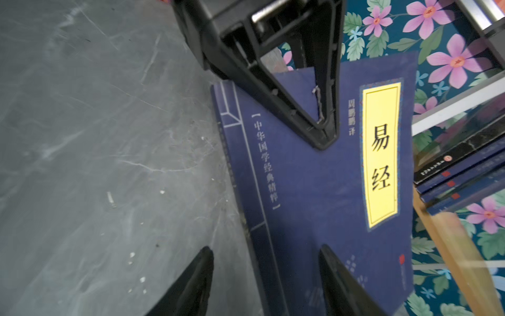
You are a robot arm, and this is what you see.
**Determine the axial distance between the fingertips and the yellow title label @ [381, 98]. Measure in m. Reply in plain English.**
The forward offset of the yellow title label @ [381, 98] from the gripper's fingertips along the gripper's axis is 0.059 metres.

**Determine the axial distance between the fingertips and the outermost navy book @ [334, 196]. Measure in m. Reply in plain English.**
The forward offset of the outermost navy book @ [334, 196] from the gripper's fingertips along the gripper's axis is 0.033 metres.

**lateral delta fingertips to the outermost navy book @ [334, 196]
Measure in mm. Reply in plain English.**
Relative to the jaws, the side-to-side position of the outermost navy book @ [334, 196] is 49 millimetres right.

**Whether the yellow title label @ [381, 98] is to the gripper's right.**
yep

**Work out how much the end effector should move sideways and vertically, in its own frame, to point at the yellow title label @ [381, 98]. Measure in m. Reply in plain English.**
The alignment correction needed for the yellow title label @ [381, 98] in the end effector's frame is 0.080 metres right and 0.065 metres up.

